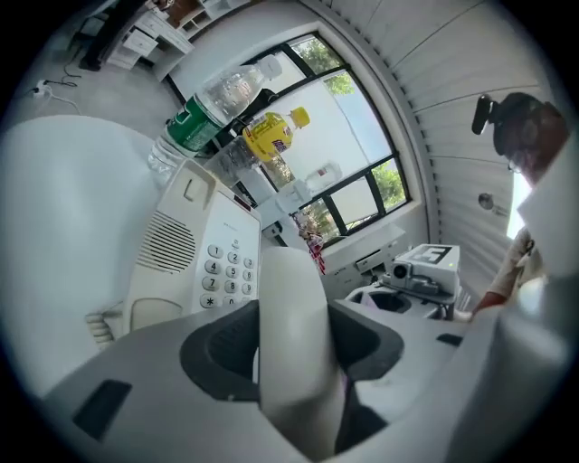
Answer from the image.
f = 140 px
**Question:** what is distance of the spot at (318, 221) to the camera
Measure in m. Round it.
**Answer:** 2.4 m

**Question:** what is distance of the spot at (336, 147) to the camera
Measure in m. Round it.
**Answer:** 1.9 m

**Question:** what is distance of the spot at (312, 142) to the camera
Measure in m. Round it.
**Answer:** 1.9 m

**Question:** what is distance of the spot at (250, 184) to the camera
Measure in m. Round it.
**Answer:** 1.9 m

